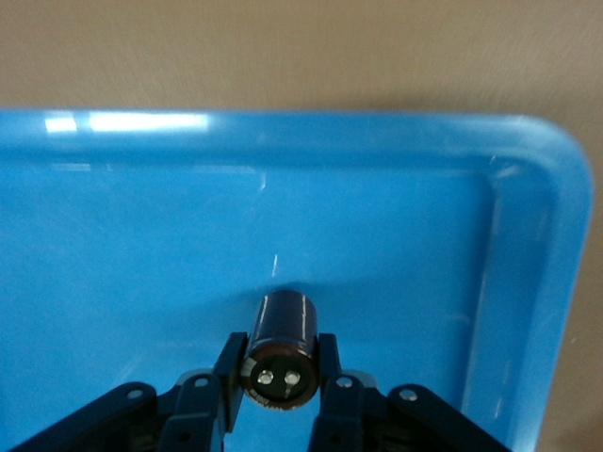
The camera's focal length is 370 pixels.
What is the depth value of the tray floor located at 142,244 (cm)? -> 17.7 cm.
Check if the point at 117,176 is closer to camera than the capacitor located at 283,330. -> No.
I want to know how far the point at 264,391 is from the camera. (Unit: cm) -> 13.7 cm.
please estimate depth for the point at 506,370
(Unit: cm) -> 17.3 cm.
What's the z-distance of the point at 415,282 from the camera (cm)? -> 18.3 cm.
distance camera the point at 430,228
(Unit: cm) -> 17.6 cm.
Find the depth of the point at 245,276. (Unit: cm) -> 18.2 cm.
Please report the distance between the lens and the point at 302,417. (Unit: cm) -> 20.5 cm.
